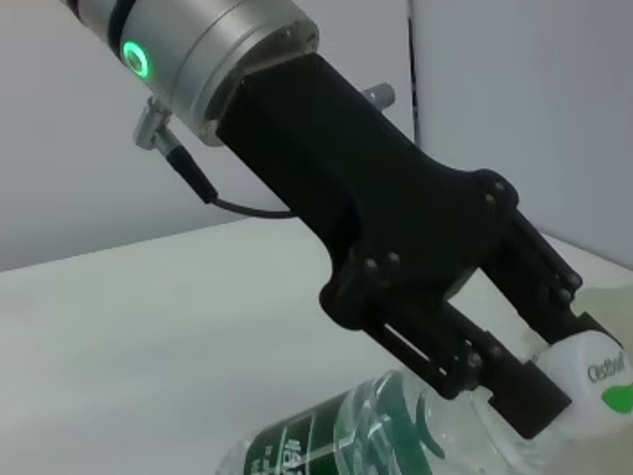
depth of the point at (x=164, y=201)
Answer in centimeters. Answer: Roughly 91.2 cm from the viewpoint.
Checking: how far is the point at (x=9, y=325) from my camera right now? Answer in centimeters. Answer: About 74.2 cm.
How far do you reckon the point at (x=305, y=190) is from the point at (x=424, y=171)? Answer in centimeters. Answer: Best guess: 3.7 cm.
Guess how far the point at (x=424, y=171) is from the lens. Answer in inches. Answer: It's about 13.3 in away.
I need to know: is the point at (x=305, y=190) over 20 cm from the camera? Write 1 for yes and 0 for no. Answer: 1
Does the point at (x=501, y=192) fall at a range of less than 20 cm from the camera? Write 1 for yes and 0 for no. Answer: 0
